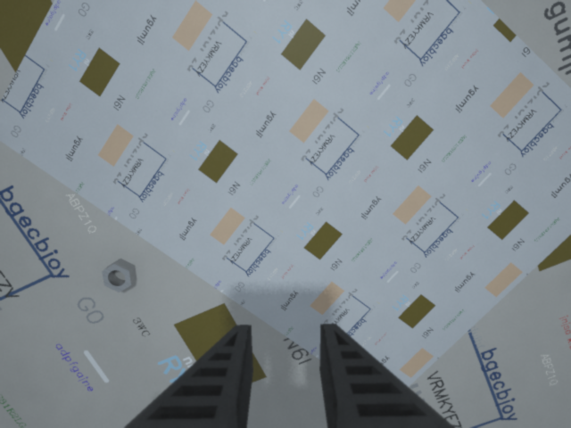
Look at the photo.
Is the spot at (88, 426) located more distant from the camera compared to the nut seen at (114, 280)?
Yes.
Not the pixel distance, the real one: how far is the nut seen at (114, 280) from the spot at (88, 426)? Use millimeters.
About 120mm.
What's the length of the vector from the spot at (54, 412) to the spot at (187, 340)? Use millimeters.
About 113mm.
